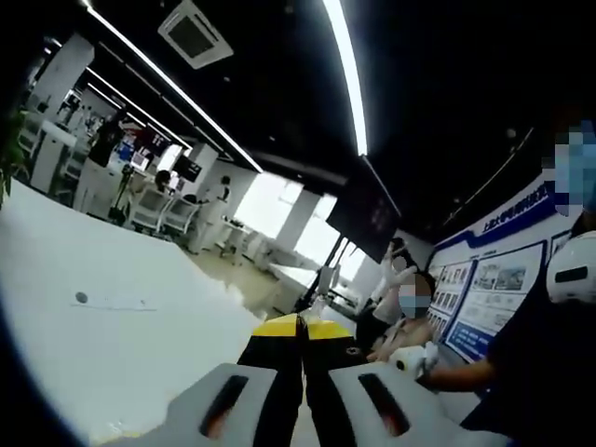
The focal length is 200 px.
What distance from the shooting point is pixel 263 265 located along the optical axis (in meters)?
5.086

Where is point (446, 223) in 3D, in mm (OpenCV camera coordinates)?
(2942, 12, 3206)

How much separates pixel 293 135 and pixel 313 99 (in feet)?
3.910

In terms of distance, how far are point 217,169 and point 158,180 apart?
4883mm

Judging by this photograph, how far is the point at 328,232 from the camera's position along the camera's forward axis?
507.3 cm

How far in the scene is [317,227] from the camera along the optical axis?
5.173 meters

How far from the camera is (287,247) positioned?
16.964ft

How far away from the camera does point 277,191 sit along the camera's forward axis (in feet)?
18.796

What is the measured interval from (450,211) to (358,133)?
2.385 metres

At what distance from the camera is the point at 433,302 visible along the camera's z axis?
2.461 meters

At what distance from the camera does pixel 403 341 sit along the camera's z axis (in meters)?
0.728

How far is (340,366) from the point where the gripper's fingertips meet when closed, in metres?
0.070

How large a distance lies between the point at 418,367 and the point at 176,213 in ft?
10.733

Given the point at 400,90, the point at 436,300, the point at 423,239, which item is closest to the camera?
the point at 400,90

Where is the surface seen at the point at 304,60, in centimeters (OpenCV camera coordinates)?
(4.3, -190.5, 171.7)

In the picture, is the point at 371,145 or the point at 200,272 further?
the point at 371,145

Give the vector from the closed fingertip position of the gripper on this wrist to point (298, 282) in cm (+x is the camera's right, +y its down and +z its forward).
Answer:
(-2.9, 60.1, 198.1)

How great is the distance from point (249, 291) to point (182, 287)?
2.659 meters

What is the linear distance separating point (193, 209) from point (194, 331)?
2790mm

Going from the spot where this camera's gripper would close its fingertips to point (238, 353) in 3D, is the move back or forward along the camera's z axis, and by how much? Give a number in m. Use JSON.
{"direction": "forward", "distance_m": 0.350}

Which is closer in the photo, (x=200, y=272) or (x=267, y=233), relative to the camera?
(x=200, y=272)

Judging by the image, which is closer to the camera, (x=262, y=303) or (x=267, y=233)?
(x=262, y=303)

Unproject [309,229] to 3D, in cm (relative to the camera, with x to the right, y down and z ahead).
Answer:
(22.0, 16.3, 520.2)

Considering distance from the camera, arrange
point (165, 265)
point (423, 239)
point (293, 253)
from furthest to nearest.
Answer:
point (293, 253)
point (423, 239)
point (165, 265)

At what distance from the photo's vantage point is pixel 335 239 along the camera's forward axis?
4976 millimetres

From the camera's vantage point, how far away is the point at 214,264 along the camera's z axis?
11.500ft

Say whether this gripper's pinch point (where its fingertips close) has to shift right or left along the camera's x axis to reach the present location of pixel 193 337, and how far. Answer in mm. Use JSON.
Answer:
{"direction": "left", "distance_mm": 301}
